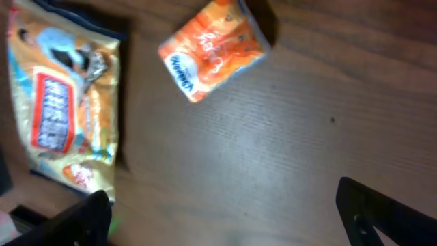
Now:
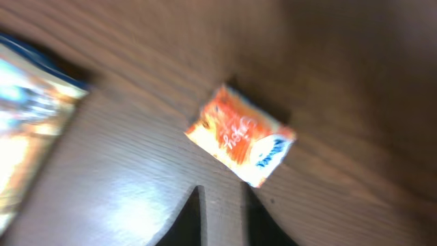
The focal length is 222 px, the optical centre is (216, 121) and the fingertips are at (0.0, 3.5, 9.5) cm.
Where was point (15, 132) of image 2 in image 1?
[86, 89]
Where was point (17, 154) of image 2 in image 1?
[95, 104]
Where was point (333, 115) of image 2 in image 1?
out of view
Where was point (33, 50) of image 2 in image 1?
[76, 12]
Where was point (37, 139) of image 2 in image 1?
[103, 89]
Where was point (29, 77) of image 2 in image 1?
[76, 39]
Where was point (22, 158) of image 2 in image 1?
[100, 105]
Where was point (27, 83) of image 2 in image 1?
[78, 45]
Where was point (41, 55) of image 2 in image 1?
[81, 14]
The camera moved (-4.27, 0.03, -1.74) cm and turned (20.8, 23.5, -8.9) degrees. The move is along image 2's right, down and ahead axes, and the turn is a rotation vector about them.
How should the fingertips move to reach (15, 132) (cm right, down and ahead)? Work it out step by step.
Same point in image 1: (86, 89)
Lens distortion: small
With the camera's turn undone = (86, 89) rotated by (-20.8, -23.5, 8.9) degrees = (-82, 137)
Parallax in x = -82 - 15 = -97 px
Pixels from centre = -82 - 216 = -298 px
Depth = (focal length · move right - pixels from centre · move ahead) / parallax = (222 · (-4.27) - (-298) · (-1.74)) / (-97) = (-947.94 - 518.52) / (-97) = -1466.46 / (-97) = 15.1 cm
Right of the camera = (x - centre x) · depth / focal length = (15 - 216) · 15.1 / 222 = -13.7 cm
Down from the camera = (y - centre y) · depth / focal length = (132 - 121) · 15.1 / 222 = 0.7 cm
From the fingertips = (right, down, depth) - fingertips = (-13.7, 0.7, 15.1) - (0.0, 3.5, 9.5) = (-13.7, -2.8, 5.6) cm
Between the fingers? no
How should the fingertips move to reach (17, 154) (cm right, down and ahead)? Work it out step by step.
Same point in image 1: (95, 104)
Lens distortion: small
With the camera's turn undone = (95, 104) rotated by (-20.8, -23.5, 8.9) degrees = (-77, 161)
Parallax in x = -77 - 17 = -94 px
Pixels from centre = -77 - 216 = -293 px
Depth = (focal length · move right - pixels from centre · move ahead) / parallax = (222 · (-4.27) - (-293) · (-1.74)) / (-94) = (-947.94 - 509.82) / (-94) = -1457.76 / (-94) = 15.5 cm
Right of the camera ≈ -14.1 cm
Down from the camera ≈ 2.3 cm
From the fingertips = (right, down, depth) - fingertips = (-14.1, 2.3, 15.5) - (0.0, 3.5, 9.5) = (-14.1, -1.2, 6.0) cm
Between the fingers? no
